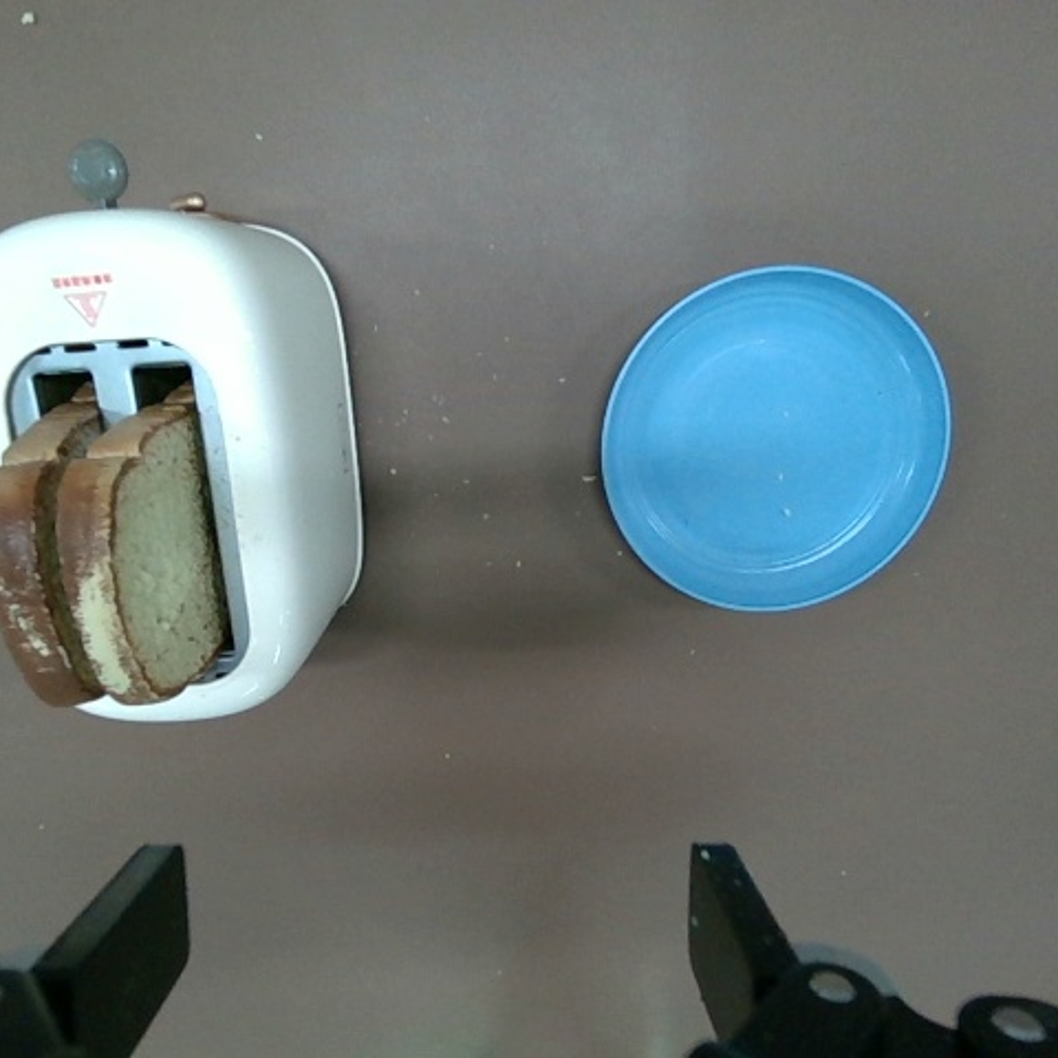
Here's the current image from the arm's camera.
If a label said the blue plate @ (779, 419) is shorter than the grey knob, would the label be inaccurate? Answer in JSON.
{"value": "yes"}
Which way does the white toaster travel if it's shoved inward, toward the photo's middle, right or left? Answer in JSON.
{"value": "right"}
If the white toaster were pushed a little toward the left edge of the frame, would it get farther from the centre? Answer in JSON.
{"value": "yes"}
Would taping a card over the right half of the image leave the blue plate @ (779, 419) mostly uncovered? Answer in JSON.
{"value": "no"}
